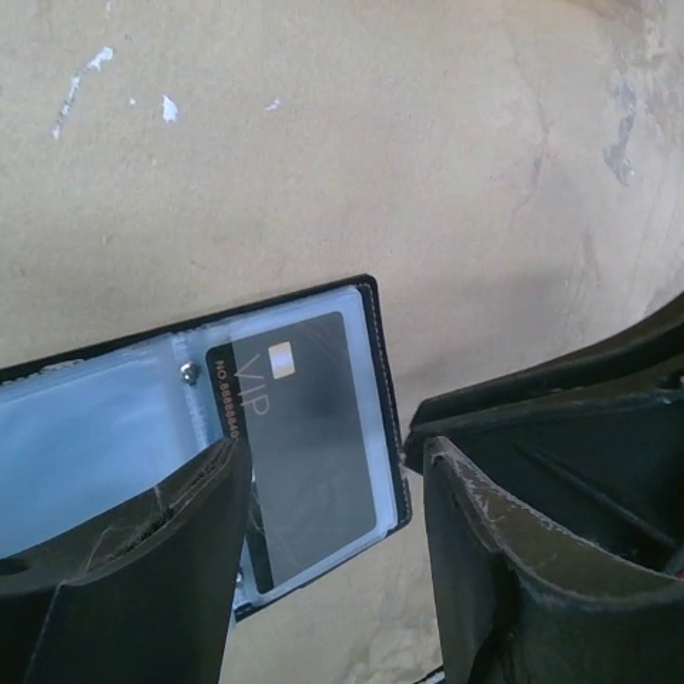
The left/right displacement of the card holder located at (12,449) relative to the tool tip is 77 mm to the left.
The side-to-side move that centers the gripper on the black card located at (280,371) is 21 mm to the left.
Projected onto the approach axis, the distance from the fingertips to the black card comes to 48 mm.
